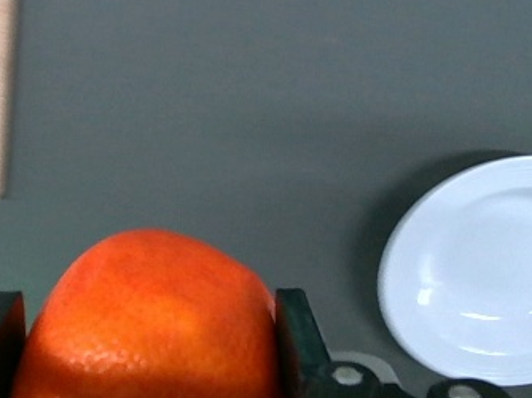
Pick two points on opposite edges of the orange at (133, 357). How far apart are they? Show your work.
True size ≈ 5.6 cm
Opposite edges: (23, 357), (276, 357)
Size in pixels = 276 − 23 = 253 px
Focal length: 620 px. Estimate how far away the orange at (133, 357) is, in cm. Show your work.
Distance from the camera = focal length × true size ÷ size in pixels = 620 × 5.6 ÷ 253 = 13.7 cm
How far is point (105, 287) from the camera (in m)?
0.141
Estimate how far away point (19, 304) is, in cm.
15.8
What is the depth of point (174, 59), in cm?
49.7
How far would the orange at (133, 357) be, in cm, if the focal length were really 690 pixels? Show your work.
Distance from the camera = focal length × true size ÷ size in pixels = 690 × 5.6 ÷ 253 = 15.3 cm
